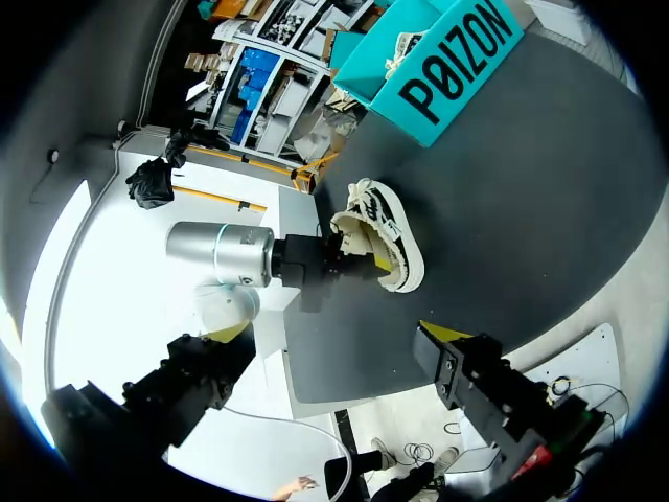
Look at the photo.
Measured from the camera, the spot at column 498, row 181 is 9.8 inches away.
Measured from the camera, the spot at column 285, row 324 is 31.6 inches away.
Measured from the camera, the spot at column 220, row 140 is 70.0 inches away.
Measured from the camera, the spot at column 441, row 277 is 12.4 inches away.
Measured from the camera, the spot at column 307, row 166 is 84.8 inches away.
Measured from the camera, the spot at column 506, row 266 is 9.0 inches away.
